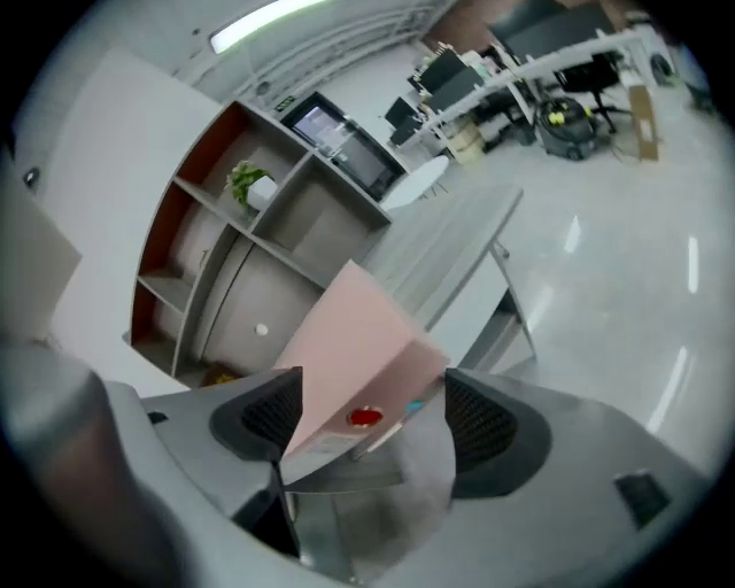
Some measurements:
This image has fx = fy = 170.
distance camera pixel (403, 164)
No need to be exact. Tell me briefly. The image puts pixel (403, 164) at a depth of 112 inches.
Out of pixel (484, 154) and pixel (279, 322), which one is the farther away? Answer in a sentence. Measured from the camera, the farther of pixel (484, 154) and pixel (279, 322) is pixel (484, 154).
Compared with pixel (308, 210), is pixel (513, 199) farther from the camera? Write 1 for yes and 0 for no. 0
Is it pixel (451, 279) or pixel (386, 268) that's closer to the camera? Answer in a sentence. Of pixel (451, 279) and pixel (386, 268), the shallower in depth is pixel (451, 279).
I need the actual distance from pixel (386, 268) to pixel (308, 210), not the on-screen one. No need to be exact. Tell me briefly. Pixel (386, 268) and pixel (308, 210) sit about 14 inches from each other.
